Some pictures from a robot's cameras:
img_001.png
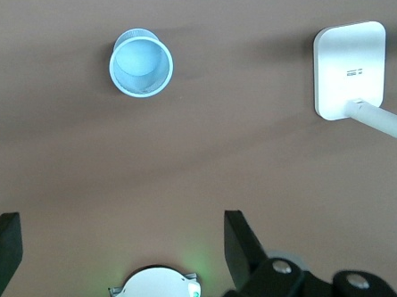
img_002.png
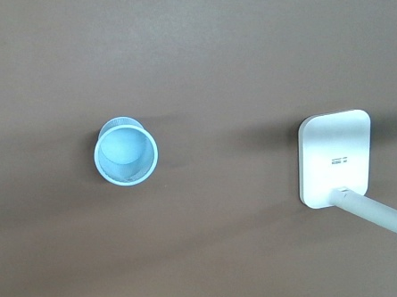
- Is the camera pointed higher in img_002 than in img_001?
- Yes.
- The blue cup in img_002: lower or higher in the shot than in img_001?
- Lower.
